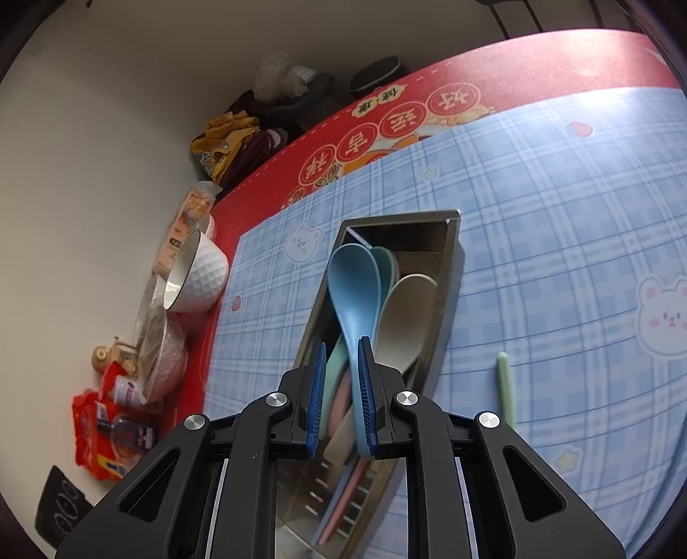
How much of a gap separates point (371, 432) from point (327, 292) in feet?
0.422

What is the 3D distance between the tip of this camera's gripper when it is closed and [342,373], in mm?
50

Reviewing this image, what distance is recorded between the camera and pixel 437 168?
21.8cm

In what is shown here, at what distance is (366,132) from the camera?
1.055ft

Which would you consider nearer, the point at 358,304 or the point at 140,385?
the point at 358,304

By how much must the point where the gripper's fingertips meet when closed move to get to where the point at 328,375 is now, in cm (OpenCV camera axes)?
(-0.8, 2.5, 4.7)

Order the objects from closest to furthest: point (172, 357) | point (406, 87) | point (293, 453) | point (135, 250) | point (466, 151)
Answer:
point (293, 453)
point (466, 151)
point (406, 87)
point (172, 357)
point (135, 250)

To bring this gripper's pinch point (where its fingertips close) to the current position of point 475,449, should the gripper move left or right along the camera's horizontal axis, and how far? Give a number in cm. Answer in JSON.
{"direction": "right", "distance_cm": 3.8}

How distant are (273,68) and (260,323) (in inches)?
35.37

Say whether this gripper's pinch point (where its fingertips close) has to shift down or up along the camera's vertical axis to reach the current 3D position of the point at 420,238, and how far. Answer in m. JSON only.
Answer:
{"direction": "up", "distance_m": 0.068}

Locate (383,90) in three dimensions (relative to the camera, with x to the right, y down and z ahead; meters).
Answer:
(0.074, -0.325, 0.349)

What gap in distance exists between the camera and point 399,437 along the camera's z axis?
6.6 centimetres

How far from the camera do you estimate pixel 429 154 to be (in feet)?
0.755

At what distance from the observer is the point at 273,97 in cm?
77.5

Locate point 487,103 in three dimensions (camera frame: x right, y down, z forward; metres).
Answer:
(0.161, -0.196, 0.202)

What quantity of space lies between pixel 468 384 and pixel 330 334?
0.102m

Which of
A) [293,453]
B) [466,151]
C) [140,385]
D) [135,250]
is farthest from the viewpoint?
[135,250]

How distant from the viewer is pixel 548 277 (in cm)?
12.7

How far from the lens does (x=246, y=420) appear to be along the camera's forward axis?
6.8cm

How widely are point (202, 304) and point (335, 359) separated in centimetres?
30.1

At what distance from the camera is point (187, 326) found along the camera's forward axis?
1.538ft

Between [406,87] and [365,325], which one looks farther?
[406,87]

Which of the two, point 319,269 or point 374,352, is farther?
point 319,269

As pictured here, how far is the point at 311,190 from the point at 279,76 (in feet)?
2.397

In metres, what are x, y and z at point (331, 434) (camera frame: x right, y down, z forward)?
(-0.005, 0.105, 0.168)

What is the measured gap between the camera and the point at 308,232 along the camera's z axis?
1.004 feet

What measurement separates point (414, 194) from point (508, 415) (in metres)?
0.193
